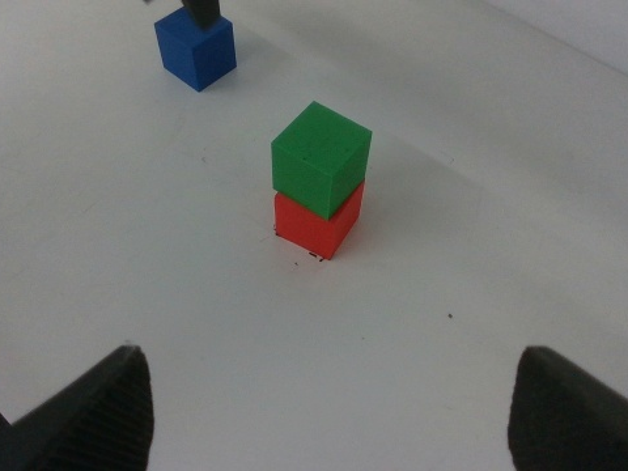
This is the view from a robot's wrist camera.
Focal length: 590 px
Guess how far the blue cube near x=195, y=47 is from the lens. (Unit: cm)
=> Roughly 51.3 centimeters
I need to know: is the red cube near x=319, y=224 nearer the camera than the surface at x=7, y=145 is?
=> Yep
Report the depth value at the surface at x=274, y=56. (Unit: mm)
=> Roughly 585 millimeters
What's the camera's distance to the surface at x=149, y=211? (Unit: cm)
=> Roughly 48.5 centimeters
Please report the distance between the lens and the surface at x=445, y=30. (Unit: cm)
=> Roughly 61.4 centimeters
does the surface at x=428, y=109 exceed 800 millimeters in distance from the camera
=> Nope
